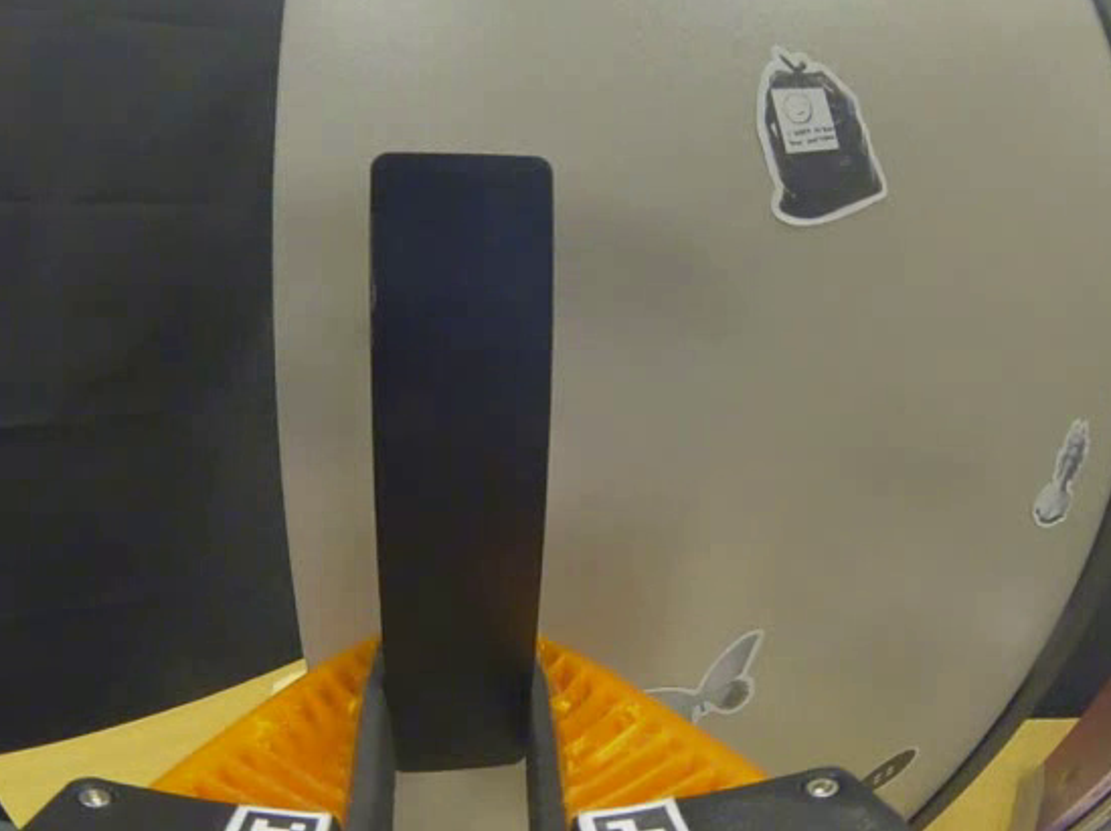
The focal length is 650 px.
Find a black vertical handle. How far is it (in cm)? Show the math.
Pixel: (456, 205)
Edge pixels: (375, 463), (547, 463)
Apparent size = 547 - 375 = 172 px
Real size ≈ 2.8 cm
Depth = focal length * real size / apparent size = 650 * 2.8 / 172 = 10.6 cm
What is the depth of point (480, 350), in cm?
10.2
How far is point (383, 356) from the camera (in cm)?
10.1
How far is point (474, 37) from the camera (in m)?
0.130
